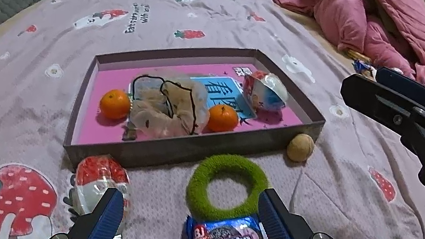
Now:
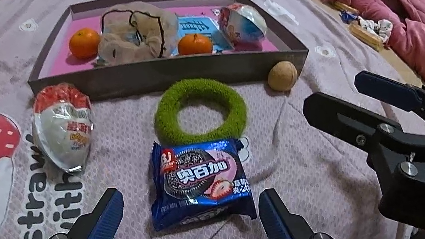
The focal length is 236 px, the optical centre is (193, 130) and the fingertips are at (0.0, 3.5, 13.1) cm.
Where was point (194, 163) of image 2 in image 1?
[224, 238]
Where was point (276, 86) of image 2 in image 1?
[294, 157]
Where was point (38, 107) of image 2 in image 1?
[80, 179]
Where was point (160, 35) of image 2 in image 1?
[192, 110]
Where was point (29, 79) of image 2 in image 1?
[65, 142]
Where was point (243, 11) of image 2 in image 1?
[267, 81]
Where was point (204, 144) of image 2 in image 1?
[232, 220]
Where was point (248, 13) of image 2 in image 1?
[272, 83]
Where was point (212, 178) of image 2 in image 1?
out of view
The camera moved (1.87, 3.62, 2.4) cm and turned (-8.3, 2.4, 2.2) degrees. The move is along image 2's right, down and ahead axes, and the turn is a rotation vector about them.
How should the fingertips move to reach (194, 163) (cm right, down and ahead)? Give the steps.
Same point in image 1: (224, 238)
Lens distortion: too large to triangulate
Estimated depth: about 15.7 cm
Right of the camera = (x - centre x) * depth / focal length = (194 - 193) * 15.7 / 236 = 0.1 cm
Down from the camera = (y - centre y) * depth / focal length = (163 - 130) * 15.7 / 236 = 2.2 cm
Offset = (right, down, depth) - fingertips = (0.1, 2.2, 15.7) - (0.0, 3.5, 13.1) = (0.1, -1.3, 2.6) cm
Between the fingers? no
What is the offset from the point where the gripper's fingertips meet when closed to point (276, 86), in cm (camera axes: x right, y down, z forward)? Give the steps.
Same point in image 1: (294, 157)
Lens distortion: too large to triangulate
Estimated depth: about 23.1 cm
Right of the camera: about 8.6 cm
Down from the camera: about -4.6 cm
Offset = (right, down, depth) - fingertips = (8.6, -4.6, 23.1) - (0.0, 3.5, 13.1) = (8.6, -8.1, 10.0) cm
Between the fingers? no
